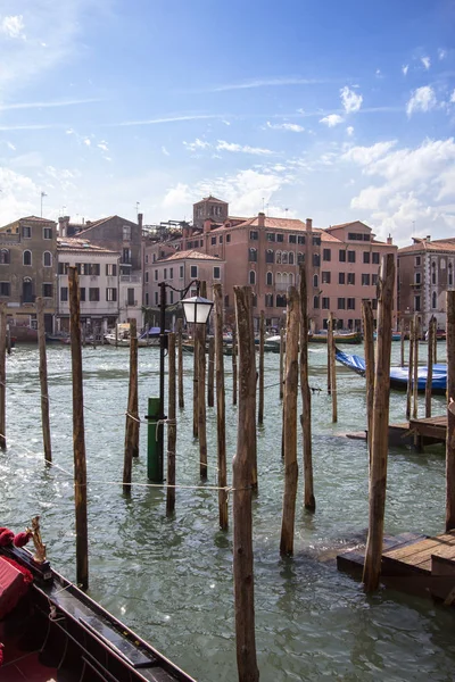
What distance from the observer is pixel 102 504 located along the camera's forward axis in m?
6.93

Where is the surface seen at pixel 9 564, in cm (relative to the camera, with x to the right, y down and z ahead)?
(-126, 129, 398)

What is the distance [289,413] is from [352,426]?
6750mm

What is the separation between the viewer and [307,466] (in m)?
6.28

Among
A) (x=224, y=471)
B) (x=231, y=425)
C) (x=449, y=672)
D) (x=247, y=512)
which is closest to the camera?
(x=247, y=512)

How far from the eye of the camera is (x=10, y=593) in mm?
3758

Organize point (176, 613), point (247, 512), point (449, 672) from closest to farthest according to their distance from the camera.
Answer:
point (247, 512)
point (449, 672)
point (176, 613)

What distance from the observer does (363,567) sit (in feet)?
15.8

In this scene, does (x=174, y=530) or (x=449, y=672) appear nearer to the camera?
(x=449, y=672)

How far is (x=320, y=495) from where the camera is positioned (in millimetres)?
7227

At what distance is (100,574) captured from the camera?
5129 millimetres

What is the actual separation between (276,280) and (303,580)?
37090mm

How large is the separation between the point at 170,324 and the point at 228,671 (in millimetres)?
39804

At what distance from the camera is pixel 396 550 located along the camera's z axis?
473cm

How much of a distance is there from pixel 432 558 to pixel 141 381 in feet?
54.3

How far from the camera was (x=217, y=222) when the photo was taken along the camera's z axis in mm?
46656

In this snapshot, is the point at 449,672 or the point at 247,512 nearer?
the point at 247,512

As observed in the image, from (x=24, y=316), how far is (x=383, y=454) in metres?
35.0

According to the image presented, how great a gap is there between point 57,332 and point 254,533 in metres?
33.8

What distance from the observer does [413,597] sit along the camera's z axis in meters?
4.54

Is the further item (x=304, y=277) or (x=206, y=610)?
(x=304, y=277)

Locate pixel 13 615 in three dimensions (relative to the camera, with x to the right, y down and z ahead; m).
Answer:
(-1.18, 1.52, 3.81)

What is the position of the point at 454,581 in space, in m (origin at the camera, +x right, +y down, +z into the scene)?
(1.41, 1.50, 4.30)
